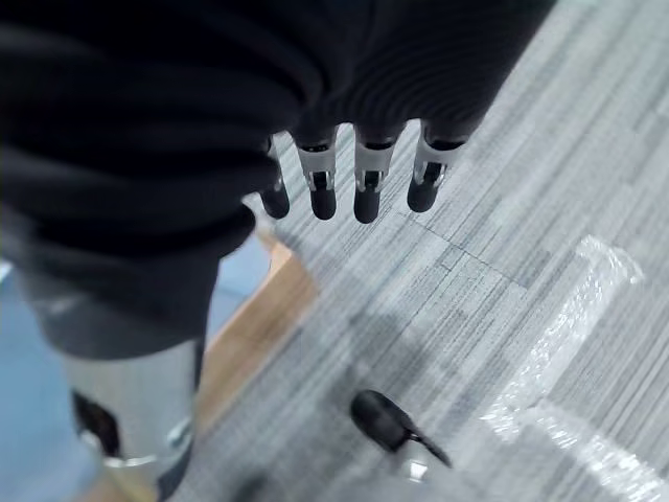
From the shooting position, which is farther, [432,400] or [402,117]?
[432,400]

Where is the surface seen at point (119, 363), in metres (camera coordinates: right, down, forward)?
(-0.051, 0.024, 0.085)

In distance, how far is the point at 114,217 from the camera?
6.3 centimetres

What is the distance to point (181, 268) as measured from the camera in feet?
0.267

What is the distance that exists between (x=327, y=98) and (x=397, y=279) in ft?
1.743

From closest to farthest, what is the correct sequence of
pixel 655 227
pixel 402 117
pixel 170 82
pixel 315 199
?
pixel 170 82
pixel 402 117
pixel 315 199
pixel 655 227

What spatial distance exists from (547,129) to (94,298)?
0.740 metres

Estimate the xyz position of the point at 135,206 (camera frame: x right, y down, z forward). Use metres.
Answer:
(-0.035, -0.012, 0.063)

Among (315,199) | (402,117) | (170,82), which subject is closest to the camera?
(170,82)

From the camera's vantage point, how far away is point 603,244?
0.531m

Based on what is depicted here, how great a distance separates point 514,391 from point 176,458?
1.757 ft

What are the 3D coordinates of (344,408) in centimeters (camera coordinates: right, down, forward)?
(4.3, 23.5, 55.5)

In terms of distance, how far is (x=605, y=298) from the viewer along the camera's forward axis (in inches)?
20.16

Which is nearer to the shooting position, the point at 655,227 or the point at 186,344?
the point at 186,344

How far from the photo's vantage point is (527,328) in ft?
1.728

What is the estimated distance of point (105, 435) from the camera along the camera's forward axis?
114 millimetres

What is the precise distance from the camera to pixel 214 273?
93 mm

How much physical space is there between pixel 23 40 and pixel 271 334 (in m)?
0.574

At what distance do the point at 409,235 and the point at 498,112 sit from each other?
295 mm

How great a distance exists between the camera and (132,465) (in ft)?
0.394

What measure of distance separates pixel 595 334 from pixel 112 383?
0.636m

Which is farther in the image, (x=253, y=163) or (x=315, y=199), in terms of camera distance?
(x=315, y=199)

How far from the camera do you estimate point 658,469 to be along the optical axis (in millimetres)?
447
